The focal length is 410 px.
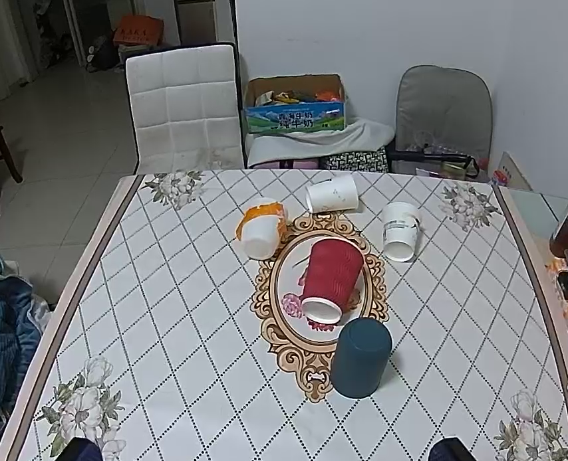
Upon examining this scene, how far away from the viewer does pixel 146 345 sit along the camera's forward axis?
22.84 inches

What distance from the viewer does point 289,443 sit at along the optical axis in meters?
0.468

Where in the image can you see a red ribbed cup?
(329, 281)

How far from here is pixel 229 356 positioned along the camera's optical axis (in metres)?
0.567

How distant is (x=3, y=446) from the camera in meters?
0.431

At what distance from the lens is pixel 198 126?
150.2 cm

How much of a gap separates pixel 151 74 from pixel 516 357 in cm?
141.7

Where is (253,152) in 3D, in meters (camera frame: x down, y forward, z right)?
(-0.294, 1.505, -0.109)

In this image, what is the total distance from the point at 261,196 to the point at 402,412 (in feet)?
1.696

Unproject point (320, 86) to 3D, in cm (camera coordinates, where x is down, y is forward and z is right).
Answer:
(-56.4, 151.4, 14.1)

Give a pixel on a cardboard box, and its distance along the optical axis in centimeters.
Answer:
(294, 104), 137.1 centimeters

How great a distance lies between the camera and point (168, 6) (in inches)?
145.45

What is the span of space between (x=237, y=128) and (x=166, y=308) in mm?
1026

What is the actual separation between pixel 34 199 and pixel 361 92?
1.971m

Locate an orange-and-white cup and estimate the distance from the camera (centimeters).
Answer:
(263, 230), 68.2 centimeters

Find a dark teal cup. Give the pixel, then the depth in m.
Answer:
(360,358), 0.461 m

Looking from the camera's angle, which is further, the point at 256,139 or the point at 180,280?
the point at 256,139

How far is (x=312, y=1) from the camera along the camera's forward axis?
1337 mm

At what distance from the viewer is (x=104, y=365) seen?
0.553 m

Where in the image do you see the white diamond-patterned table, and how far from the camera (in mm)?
(194, 376), 541 mm

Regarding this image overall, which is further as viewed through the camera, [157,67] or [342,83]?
[342,83]

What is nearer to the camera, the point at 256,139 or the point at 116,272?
the point at 116,272
